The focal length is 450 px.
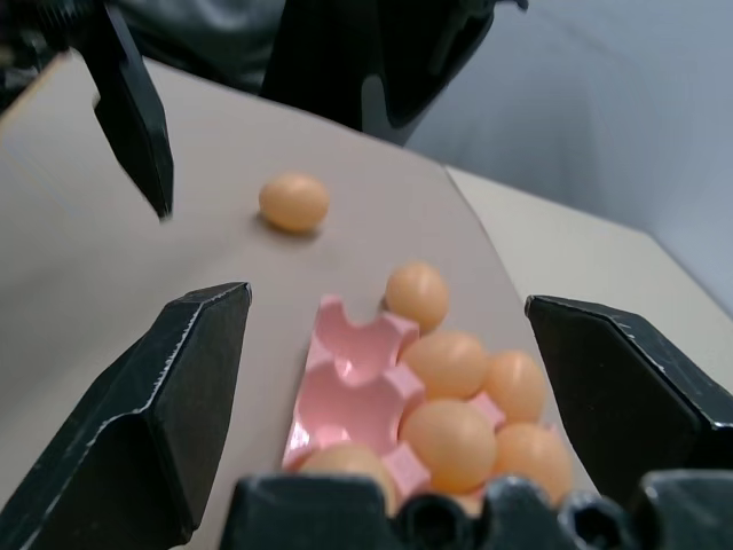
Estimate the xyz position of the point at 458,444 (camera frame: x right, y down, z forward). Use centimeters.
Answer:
(4.0, 7.1, 18.7)

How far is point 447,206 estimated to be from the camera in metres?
0.48

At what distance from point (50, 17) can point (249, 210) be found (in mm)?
184

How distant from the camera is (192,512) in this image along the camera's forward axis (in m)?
0.07

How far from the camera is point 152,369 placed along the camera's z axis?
0.06m

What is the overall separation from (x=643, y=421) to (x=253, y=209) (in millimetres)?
300

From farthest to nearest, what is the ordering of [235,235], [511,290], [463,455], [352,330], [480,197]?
[480,197], [511,290], [235,235], [352,330], [463,455]

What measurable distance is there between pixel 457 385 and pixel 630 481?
158 mm

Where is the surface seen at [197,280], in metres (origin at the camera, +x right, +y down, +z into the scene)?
(-0.094, 0.004, 0.257)

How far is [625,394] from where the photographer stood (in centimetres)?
7.0

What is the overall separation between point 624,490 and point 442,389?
15.5 centimetres

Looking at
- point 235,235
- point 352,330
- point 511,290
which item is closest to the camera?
point 352,330

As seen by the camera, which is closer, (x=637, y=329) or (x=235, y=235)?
(x=637, y=329)

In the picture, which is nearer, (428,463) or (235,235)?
(428,463)

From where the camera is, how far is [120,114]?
0.556ft

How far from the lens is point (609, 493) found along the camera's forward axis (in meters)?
0.07

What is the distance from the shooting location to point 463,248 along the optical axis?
0.42 metres

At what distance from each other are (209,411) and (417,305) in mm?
213

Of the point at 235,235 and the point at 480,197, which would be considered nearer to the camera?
the point at 235,235

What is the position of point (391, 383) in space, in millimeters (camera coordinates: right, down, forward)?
(13, 52, 211)

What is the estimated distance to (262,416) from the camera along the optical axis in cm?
21.0

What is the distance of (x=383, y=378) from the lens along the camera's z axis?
0.700ft

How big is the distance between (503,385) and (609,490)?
0.547 feet
